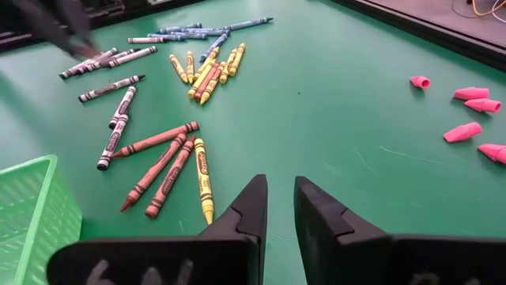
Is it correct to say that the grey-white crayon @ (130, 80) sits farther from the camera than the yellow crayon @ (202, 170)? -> Yes.
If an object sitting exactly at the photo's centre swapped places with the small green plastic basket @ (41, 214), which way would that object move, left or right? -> Left.
